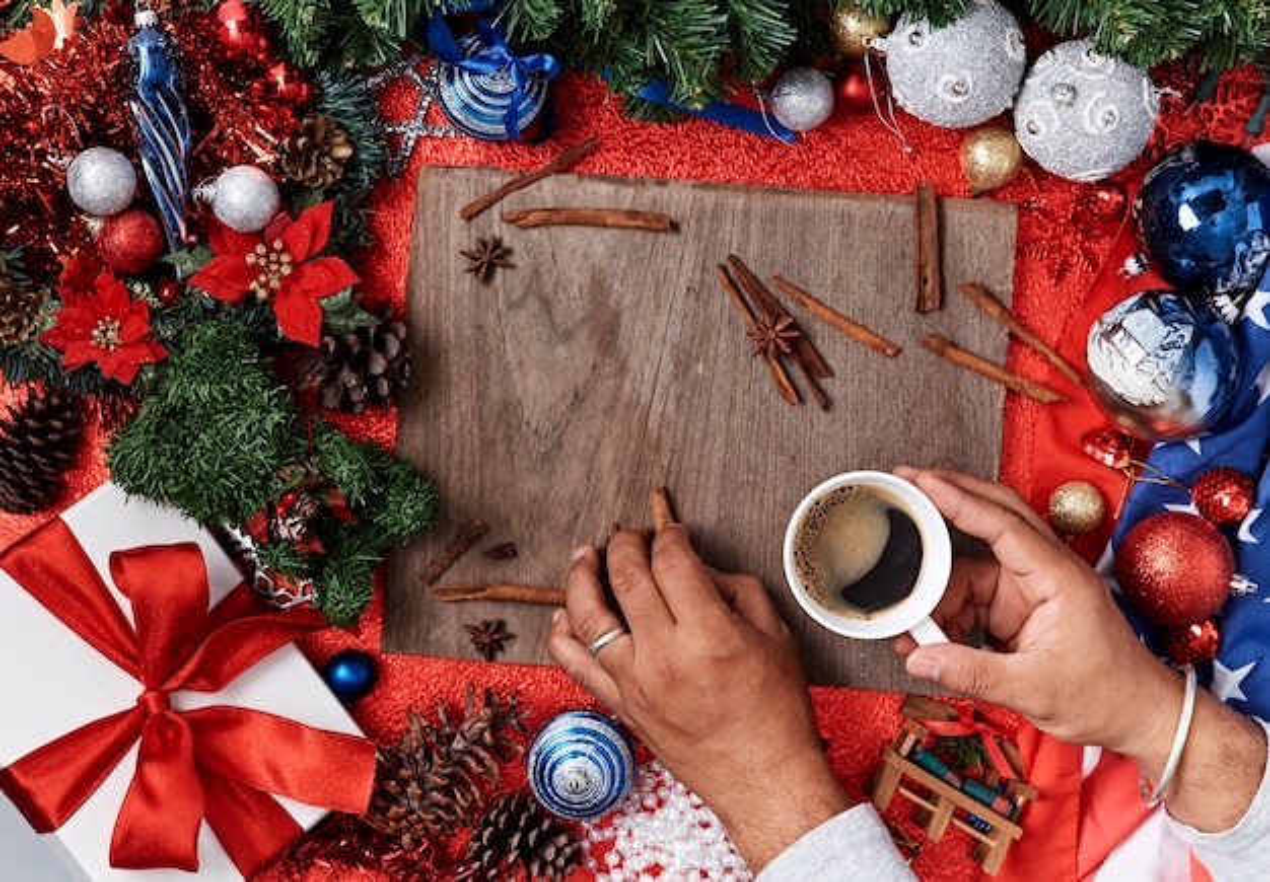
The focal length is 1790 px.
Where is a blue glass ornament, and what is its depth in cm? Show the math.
Location: (161, 124)
Edges: (145, 11), (175, 250)
Apparent span = √((175 - 145)² + (250 - 11)²) = 241 px
Physical span ≈ 11.6 cm
Depth = focal length × physical span / apparent span = 1790 × 11.6 / 241 = 86.2 cm
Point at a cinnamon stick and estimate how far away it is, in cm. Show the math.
Location: (591, 219)
Edges: (504, 215), (674, 222)
Apparent span = √((674 - 504)² + (222 - 215)²) = 170 px
Physical span ≈ 8.7 cm
Depth = focal length × physical span / apparent span = 1790 × 8.7 / 170 = 91.6 cm
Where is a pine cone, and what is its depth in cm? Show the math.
Location: (443, 769)
Edges: (378, 830), (514, 696)
Apparent span = √((514 - 378)² + (830 - 696)²) = 191 px
Physical span ≈ 9.7 cm
Depth = focal length × physical span / apparent span = 1790 × 9.7 / 191 = 90.9 cm
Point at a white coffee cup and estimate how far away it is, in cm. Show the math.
Location: (865, 540)
Edges: (814, 489), (938, 641)
Apparent span = √((938 - 814)² + (641 - 489)²) = 196 px
Physical span ≈ 9.3 cm
Depth = focal length × physical span / apparent span = 1790 × 9.3 / 196 = 84.9 cm
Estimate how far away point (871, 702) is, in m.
0.929
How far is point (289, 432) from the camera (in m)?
0.843
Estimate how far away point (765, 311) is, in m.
0.906
